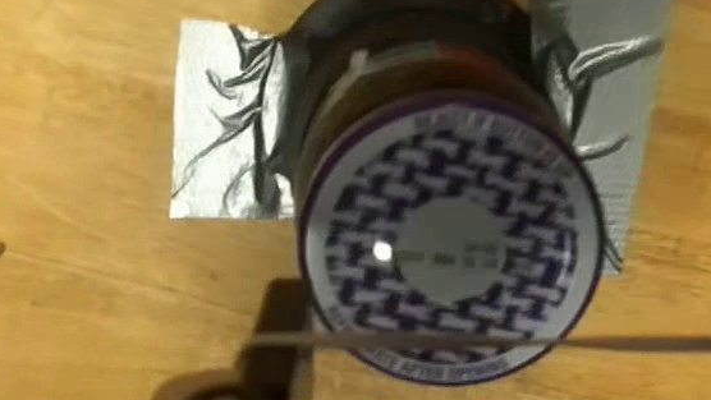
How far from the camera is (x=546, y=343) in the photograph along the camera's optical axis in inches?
7.81

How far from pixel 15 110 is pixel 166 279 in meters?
0.077

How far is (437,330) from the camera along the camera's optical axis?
0.198 meters

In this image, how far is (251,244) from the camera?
33.5 cm

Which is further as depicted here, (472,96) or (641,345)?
(641,345)

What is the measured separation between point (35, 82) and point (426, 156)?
18.1cm

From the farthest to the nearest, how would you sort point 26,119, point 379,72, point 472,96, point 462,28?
1. point 26,119
2. point 462,28
3. point 379,72
4. point 472,96

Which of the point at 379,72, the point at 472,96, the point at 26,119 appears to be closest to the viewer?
the point at 472,96

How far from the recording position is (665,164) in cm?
32.7

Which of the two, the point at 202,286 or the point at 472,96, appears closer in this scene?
the point at 472,96

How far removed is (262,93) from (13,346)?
0.132 metres

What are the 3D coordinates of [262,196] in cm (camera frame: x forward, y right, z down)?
(32.9, -3.2, -0.1)

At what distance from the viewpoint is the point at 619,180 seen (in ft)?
1.073

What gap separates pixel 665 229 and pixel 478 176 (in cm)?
17.1

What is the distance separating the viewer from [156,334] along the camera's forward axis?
34.5 cm

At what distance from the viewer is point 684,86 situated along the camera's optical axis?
0.318 m

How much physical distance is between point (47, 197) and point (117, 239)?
2.7 cm

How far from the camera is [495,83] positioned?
0.646 ft

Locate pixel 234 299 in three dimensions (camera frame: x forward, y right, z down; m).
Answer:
(0.342, -0.043, 0.036)

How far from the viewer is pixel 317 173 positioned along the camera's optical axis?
18.9 centimetres

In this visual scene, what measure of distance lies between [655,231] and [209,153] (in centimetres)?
16.1

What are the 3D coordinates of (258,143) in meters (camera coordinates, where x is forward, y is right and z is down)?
(0.323, -0.033, -0.019)
